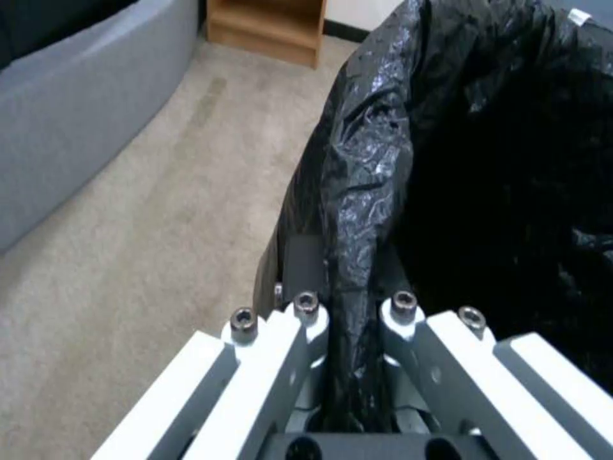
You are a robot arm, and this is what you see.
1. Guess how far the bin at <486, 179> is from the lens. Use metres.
About 0.198m
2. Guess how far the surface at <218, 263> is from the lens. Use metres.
About 0.556m
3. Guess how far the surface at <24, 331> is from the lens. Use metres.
About 0.426m
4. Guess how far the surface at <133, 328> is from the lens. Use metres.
About 0.458m
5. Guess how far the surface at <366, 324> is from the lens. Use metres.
About 0.085m
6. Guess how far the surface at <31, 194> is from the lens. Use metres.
About 0.502m
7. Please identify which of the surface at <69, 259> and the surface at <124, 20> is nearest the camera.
The surface at <69, 259>
